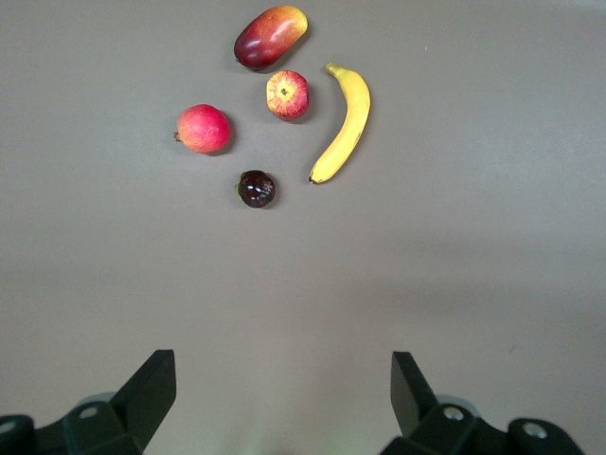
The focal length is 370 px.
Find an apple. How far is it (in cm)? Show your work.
Position in the image: (287, 94)
Edge pixels: (286, 70), (286, 119)
Size in pixels = 119 − 70 = 49 px
True size ≈ 7.1 cm
Distance from the camera = focal length × true size ÷ size in pixels = 370 × 7.1 ÷ 49 = 53.6 cm
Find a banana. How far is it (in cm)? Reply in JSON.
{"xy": [354, 118], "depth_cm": 56.9}
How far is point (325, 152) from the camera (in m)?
0.591
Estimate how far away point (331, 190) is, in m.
0.623
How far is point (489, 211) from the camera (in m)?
0.608
